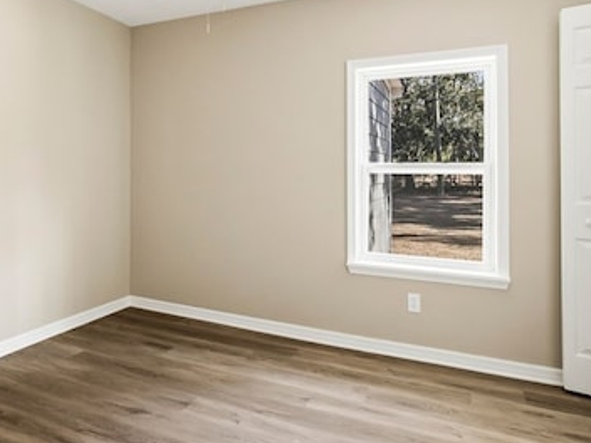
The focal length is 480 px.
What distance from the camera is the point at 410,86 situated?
3722mm

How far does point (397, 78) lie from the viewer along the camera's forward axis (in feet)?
12.2

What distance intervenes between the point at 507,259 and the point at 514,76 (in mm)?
1177

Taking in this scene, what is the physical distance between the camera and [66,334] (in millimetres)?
3677

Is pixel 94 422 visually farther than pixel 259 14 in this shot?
No

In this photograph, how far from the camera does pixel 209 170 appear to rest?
4155 millimetres

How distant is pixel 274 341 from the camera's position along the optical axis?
388 centimetres

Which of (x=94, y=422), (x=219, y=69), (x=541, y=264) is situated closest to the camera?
(x=94, y=422)

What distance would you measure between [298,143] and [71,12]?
2127 mm

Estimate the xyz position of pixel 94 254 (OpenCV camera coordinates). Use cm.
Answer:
(-177, 29, 407)

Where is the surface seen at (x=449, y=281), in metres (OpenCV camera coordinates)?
(1.00, 0.39, 3.58)

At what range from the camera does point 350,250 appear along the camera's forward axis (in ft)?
12.4

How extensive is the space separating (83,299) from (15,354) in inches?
31.4

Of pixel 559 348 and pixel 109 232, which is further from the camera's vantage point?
pixel 109 232

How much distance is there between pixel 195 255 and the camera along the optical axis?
14.0ft

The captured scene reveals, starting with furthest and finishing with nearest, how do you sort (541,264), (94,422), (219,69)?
1. (219,69)
2. (541,264)
3. (94,422)

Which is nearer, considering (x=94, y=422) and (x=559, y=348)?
(x=94, y=422)

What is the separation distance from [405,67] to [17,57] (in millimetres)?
2799

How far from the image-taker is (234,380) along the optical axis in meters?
3.14

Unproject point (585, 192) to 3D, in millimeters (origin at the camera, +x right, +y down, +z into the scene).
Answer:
(1615, -189, 3115)

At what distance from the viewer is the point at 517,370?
349 centimetres

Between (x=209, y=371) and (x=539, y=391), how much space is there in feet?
6.52

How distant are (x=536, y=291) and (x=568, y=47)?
1.49m
